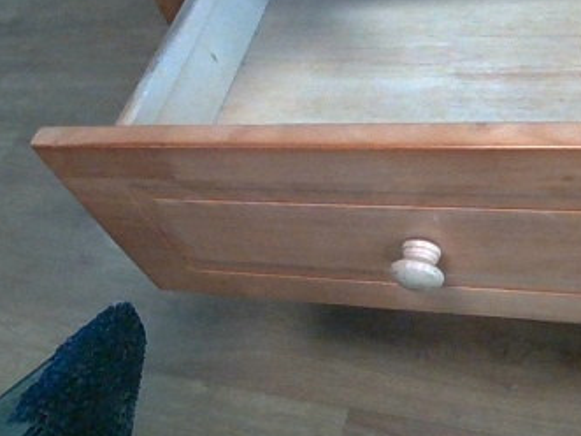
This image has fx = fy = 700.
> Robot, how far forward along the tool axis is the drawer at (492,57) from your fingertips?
The drawer at (492,57) is 35.1 centimeters ahead.
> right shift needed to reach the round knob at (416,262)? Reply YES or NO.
YES
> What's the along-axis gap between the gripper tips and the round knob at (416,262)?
About 17.7 centimeters along the axis.
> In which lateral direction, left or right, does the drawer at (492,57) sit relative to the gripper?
I'd say right.
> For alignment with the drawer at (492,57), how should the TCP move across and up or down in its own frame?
To line the gripper up with the drawer at (492,57) in its own frame, it should move 8.2 centimeters to the right and 9.2 centimeters down.
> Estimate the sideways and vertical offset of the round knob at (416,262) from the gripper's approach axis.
Move the gripper 2.1 centimeters to the right and 12.4 centimeters down.
